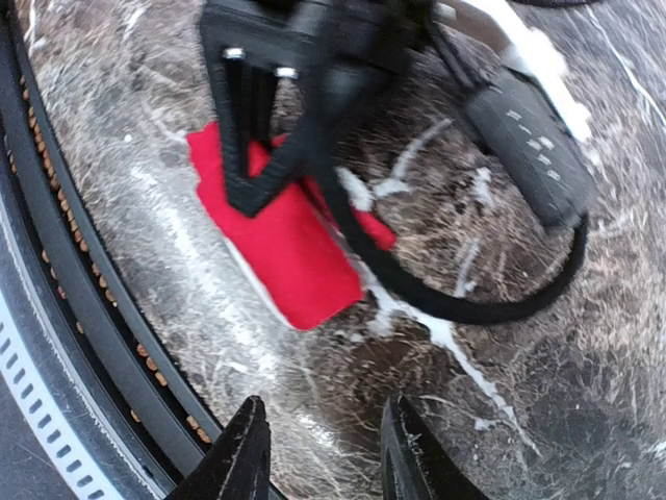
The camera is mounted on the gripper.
Vertical misalignment, gripper frame, to the red fabric sock @ (x=308, y=276): how much and which way? up 2.2 cm
how far is the red fabric sock @ (x=308, y=276) in front of gripper along the direction its pointing 5.2 cm
Could you tell me how far to the left or right the red fabric sock @ (x=308, y=276) is from the fingers? left 0.6 cm
